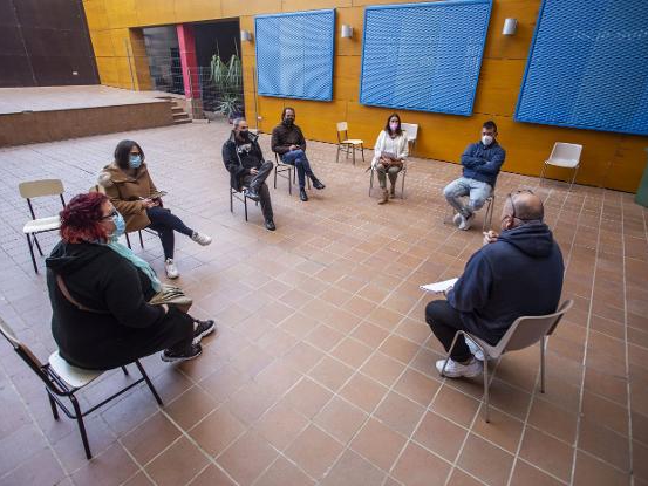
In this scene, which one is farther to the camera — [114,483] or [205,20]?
[205,20]

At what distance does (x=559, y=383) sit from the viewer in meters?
2.45

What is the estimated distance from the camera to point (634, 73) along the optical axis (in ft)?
18.1

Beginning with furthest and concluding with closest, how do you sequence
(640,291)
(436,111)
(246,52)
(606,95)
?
(246,52) > (436,111) > (606,95) > (640,291)

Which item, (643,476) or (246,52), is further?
(246,52)

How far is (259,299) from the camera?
323cm

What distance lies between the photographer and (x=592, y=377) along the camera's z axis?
2.50m

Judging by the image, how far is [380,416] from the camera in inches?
85.8

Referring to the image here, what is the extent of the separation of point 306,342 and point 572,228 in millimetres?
4088

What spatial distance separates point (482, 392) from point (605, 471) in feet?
2.21

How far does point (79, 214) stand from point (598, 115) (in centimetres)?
725

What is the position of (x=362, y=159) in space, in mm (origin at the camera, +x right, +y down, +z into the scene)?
(842, -1810, 7931)

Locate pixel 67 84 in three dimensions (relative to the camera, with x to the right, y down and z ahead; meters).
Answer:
(-9.70, -5.98, 13.75)

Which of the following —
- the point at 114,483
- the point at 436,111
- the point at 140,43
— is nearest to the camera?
the point at 114,483

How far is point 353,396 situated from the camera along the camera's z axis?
2.30 m

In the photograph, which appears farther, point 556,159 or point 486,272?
point 556,159

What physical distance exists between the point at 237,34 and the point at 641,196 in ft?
45.3

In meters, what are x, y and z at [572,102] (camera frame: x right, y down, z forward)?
(4.12, -2.33, 6.04)

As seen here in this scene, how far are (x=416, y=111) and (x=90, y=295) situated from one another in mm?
7375

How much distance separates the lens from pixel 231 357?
2.59 m

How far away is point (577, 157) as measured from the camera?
6.17 metres

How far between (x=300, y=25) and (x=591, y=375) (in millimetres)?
8888

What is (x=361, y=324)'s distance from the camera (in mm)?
2938
